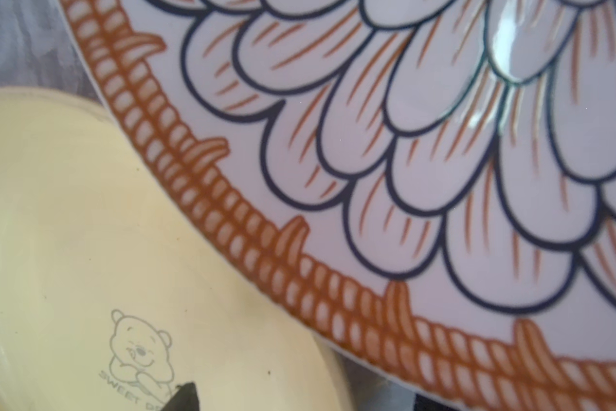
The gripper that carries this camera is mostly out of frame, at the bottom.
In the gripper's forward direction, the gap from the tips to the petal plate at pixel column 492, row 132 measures 11 millimetres.
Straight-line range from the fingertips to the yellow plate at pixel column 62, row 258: 114 millimetres.
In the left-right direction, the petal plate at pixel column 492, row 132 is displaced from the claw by 41 millimetres right.
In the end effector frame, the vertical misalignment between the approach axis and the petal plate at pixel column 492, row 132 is 71 millimetres up.
